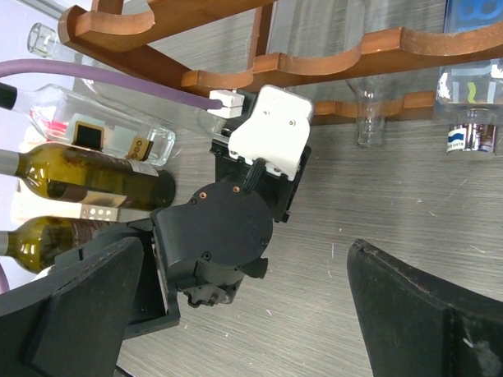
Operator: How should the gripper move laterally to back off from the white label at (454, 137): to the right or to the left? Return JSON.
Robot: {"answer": "left"}
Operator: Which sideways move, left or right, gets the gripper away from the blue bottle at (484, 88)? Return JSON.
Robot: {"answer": "left"}
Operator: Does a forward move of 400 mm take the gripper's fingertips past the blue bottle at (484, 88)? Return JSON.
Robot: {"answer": true}
